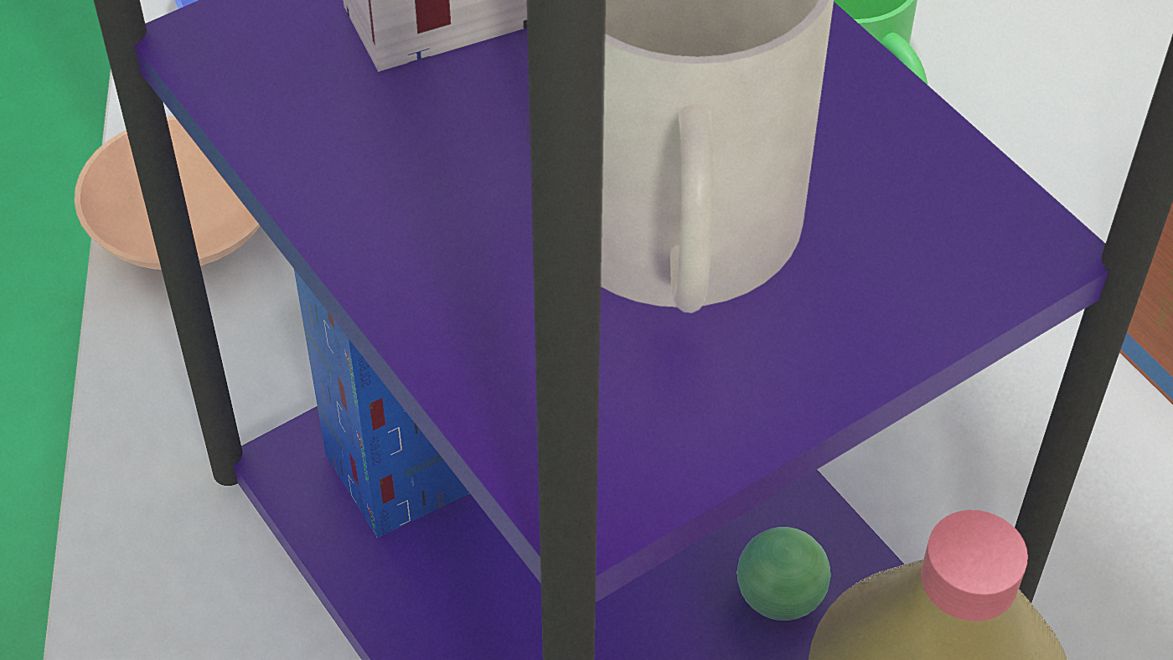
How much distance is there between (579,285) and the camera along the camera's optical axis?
482 mm

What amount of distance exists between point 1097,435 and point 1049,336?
65 mm

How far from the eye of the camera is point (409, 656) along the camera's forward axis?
91.5cm

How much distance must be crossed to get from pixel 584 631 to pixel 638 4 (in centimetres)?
21.7

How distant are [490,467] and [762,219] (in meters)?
0.121

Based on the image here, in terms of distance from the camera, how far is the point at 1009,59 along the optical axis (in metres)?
1.181

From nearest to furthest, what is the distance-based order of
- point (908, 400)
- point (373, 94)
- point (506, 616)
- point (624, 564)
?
point (624, 564) < point (908, 400) < point (373, 94) < point (506, 616)

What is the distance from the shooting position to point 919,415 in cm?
102.0

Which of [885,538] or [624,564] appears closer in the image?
[624,564]

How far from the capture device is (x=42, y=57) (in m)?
2.187

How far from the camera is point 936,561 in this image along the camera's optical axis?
60.2 cm

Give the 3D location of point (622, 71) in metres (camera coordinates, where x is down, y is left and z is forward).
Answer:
(-0.078, -0.011, 0.600)

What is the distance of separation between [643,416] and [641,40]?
13.8cm

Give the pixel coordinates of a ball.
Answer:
[783, 574]

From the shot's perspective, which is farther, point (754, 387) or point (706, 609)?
point (706, 609)

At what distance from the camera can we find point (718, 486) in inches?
24.99

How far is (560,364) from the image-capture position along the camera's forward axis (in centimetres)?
50.6

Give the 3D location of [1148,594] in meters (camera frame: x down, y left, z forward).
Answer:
(0.126, -0.269, 0.955)
